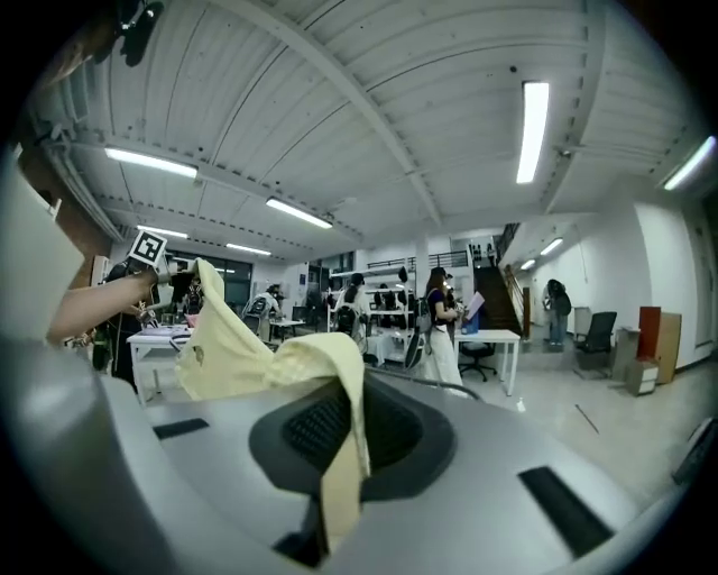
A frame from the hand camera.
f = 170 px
<question>What depth does the camera see the spot at pixel (305,226) at?
[A] 677 cm
[B] 362 cm
[C] 2363 cm
[D] 1265 cm</question>
<answer>B</answer>
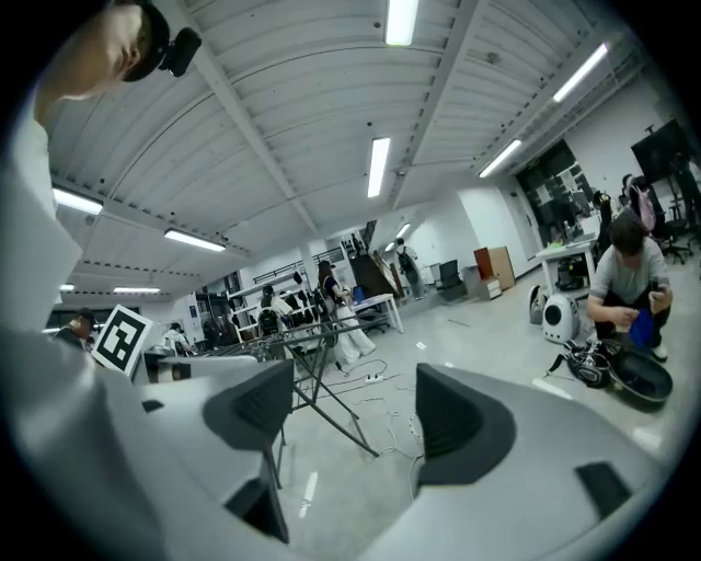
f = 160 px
<question>What depth does the camera see the spot at pixel (249,207) at?
[A] 236 cm
[B] 56 cm
[C] 147 cm
[D] 91 cm</question>
<answer>A</answer>
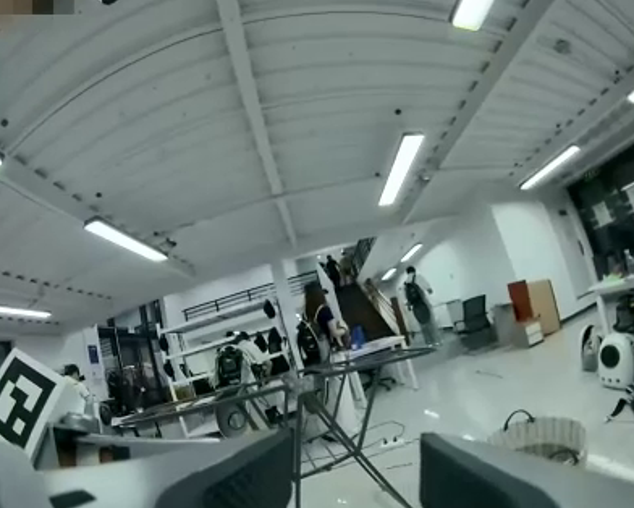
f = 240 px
<question>What depth does the camera see the spot at pixel (458,405) at?
[A] 29 cm
[B] 98 cm
[C] 178 cm
[D] 53 cm</question>
<answer>C</answer>
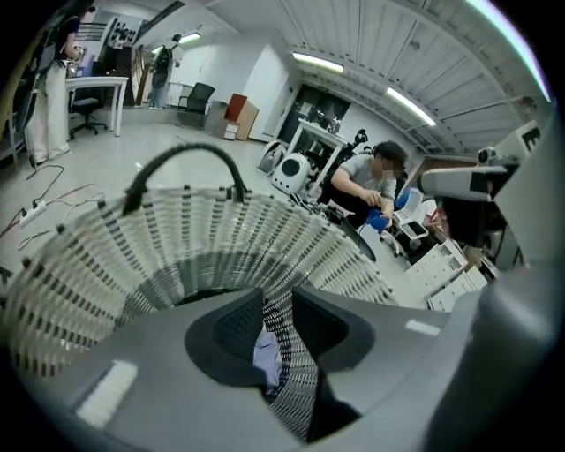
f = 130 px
<question>What depth does the camera see the spot at pixel (221,109) at?
[A] 65 cm
[B] 36 cm
[C] 119 cm
[D] 218 cm</question>
<answer>D</answer>
